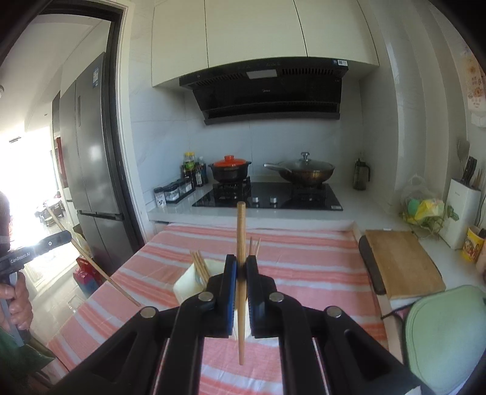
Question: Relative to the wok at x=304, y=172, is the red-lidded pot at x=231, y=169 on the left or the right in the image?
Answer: left

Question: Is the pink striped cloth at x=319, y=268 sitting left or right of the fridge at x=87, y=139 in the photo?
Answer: right

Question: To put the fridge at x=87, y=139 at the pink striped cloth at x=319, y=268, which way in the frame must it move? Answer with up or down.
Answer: down

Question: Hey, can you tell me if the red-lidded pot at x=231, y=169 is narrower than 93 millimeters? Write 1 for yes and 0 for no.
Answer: 0

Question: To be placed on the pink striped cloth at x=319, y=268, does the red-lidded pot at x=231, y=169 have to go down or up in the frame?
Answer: down

